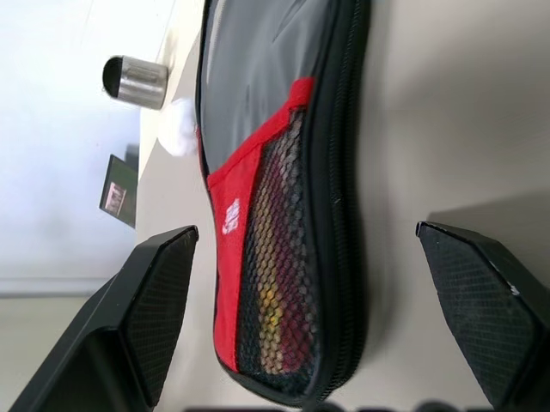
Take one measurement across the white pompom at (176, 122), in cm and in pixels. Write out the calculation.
Physical span ≈ 5.3 cm
Opposite edges: (175, 101), (178, 156)
Span in the image = √((178 - 175)² + (156 - 101)²) = 55 px
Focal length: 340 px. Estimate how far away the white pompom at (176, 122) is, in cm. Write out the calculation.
Distance = focal length × physical span / span in the image = 340 × 5.3 / 55 = 32.8 cm
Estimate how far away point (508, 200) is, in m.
0.09
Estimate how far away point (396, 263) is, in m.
0.11
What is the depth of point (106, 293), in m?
0.07
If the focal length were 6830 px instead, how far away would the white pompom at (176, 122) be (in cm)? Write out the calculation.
Distance = focal length × physical span / span in the image = 6830 × 5.3 / 55 = 658.2 cm
